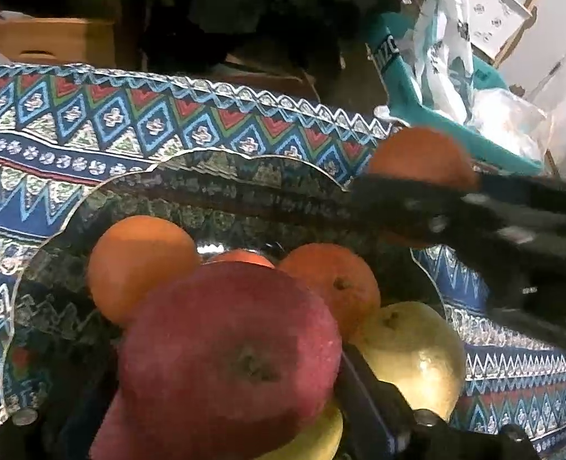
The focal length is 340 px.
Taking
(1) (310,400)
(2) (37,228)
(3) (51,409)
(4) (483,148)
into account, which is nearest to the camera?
(3) (51,409)

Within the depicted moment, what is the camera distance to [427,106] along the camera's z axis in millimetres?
497

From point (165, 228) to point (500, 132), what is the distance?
58.0cm

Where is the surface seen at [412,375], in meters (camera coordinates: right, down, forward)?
(0.056, 0.058, 0.127)

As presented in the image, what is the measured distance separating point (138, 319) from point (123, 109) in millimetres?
203

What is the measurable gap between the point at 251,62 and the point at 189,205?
58.3 centimetres

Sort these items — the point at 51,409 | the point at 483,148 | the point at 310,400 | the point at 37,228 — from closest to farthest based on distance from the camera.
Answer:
the point at 51,409
the point at 310,400
the point at 37,228
the point at 483,148

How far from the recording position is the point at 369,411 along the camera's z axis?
0.079 metres

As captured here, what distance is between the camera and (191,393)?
74 millimetres

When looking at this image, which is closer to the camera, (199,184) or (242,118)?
(199,184)

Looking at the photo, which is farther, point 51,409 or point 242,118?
point 242,118

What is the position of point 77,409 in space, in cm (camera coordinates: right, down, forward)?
(-4.9, 4.4, 6.4)

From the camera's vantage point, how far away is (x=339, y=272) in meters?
0.176

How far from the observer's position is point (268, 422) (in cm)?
7.8

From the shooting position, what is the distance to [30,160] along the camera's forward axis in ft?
0.640

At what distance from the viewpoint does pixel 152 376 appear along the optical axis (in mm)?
75

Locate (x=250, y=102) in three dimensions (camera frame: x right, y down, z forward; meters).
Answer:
(-0.024, -0.105, 0.266)

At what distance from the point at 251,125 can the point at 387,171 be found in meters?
0.169

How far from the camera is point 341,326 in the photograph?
0.541 feet

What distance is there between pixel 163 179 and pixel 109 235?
0.165ft

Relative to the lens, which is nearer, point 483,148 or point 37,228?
point 37,228

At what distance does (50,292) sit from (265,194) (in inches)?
6.00

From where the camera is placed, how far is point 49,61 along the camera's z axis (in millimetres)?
537
